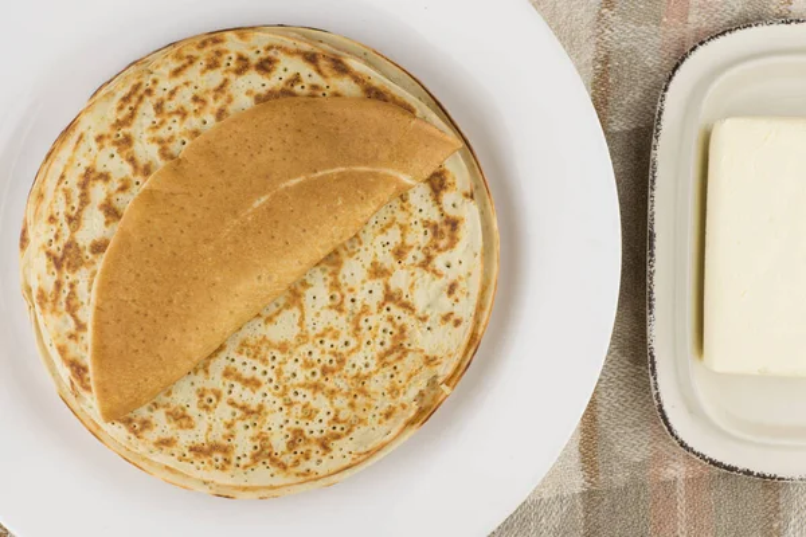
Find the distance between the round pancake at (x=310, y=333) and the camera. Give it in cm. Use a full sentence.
Measured from the camera, the round pancake at (x=310, y=333) is 42.9 cm away.

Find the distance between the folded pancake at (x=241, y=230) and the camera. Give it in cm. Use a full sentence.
Measured from the camera, the folded pancake at (x=241, y=230) is 41.1 cm away.

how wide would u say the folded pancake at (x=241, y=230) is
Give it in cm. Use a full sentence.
To grasp the folded pancake at (x=241, y=230), the gripper must open about 6.3 cm.

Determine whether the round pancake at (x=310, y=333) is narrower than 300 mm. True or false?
true

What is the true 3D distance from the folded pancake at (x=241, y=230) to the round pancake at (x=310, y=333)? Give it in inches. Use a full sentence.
The folded pancake at (x=241, y=230) and the round pancake at (x=310, y=333) sit about 2.0 in from each other.

